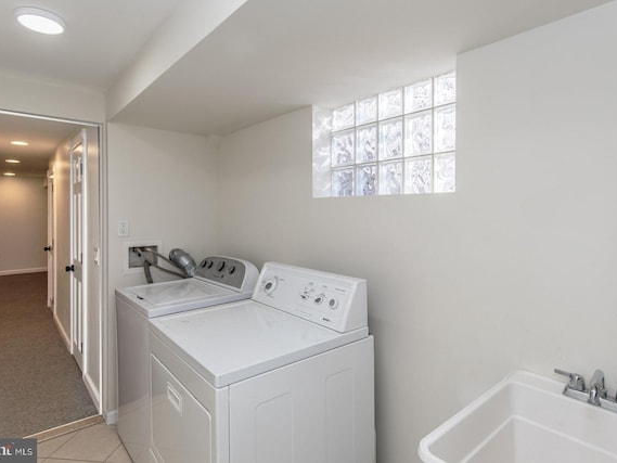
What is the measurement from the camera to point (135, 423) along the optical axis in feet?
6.34

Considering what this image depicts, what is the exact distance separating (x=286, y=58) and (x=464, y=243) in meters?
0.95

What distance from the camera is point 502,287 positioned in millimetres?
1253

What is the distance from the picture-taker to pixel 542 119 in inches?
45.0

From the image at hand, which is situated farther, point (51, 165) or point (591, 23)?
point (51, 165)

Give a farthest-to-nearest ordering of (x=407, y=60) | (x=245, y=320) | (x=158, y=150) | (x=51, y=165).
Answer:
(x=51, y=165) → (x=158, y=150) → (x=245, y=320) → (x=407, y=60)

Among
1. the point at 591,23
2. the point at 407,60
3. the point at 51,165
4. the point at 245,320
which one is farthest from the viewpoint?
the point at 51,165

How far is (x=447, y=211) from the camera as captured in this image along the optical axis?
140cm

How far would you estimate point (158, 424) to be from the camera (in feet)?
5.23

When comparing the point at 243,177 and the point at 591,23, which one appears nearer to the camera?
the point at 591,23

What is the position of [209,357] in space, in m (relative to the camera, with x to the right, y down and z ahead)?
(-0.33, 0.42, 1.24)

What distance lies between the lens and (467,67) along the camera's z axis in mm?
1315

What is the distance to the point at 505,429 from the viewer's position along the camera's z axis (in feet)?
3.61

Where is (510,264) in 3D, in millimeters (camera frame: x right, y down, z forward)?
(669, 108, 1230)

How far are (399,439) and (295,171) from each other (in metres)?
1.40

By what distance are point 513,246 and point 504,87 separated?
0.53 m

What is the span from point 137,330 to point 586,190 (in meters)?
1.94

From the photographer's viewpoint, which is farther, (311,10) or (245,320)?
(245,320)

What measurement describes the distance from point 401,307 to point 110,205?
1.86m

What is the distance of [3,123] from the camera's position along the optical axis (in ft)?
8.87

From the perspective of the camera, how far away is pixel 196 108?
6.64 ft

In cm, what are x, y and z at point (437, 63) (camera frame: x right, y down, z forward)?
(49, -64, 141)

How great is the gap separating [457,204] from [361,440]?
1014 mm
